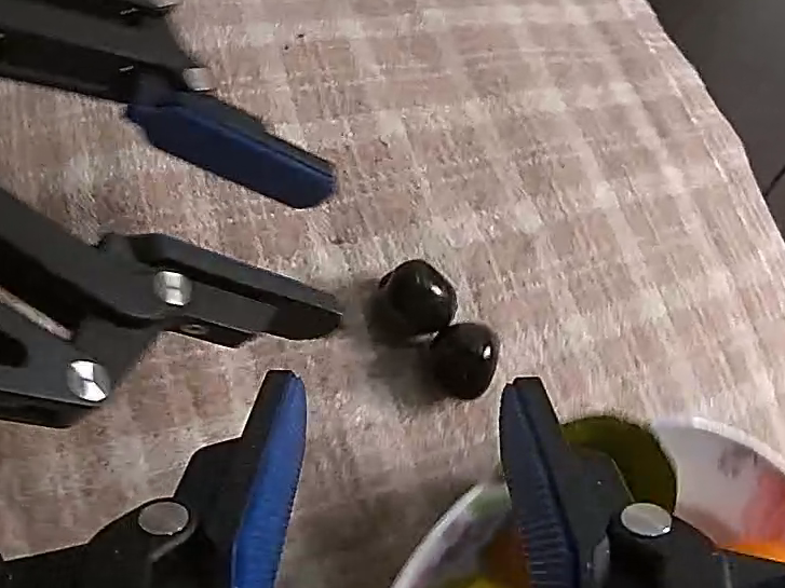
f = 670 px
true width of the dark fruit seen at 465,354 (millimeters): 21
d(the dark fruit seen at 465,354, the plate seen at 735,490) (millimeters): 104
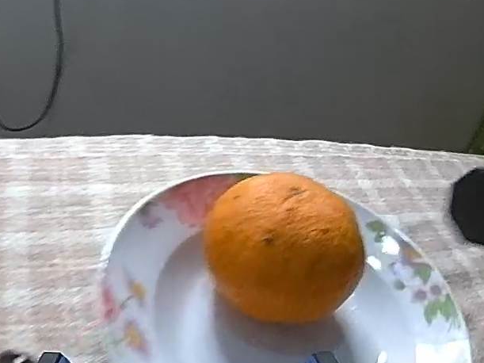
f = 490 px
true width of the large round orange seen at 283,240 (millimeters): 70
